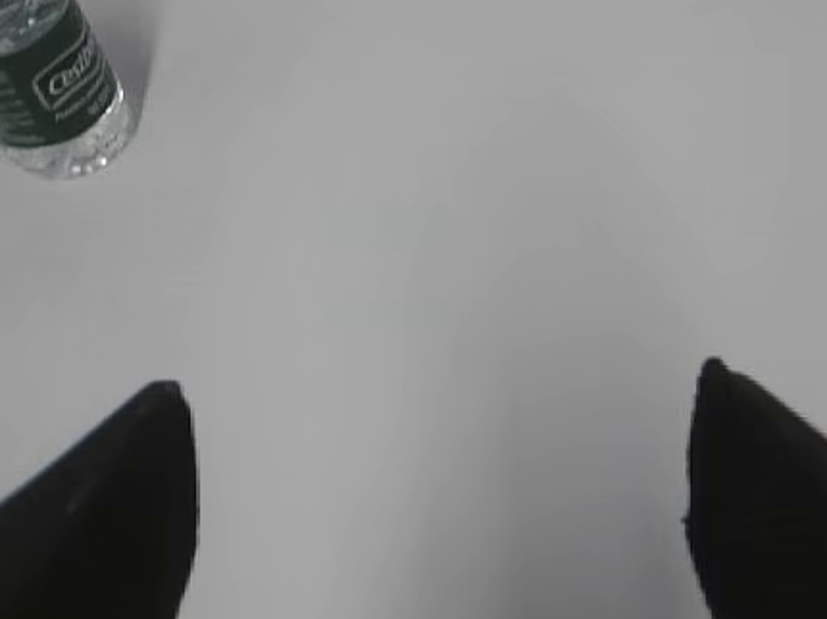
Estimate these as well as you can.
Question: What's the spacing between the jaw tips and the bottle?
A. 0.186 m
B. 0.065 m
C. 0.110 m
D. 0.313 m
Answer: D

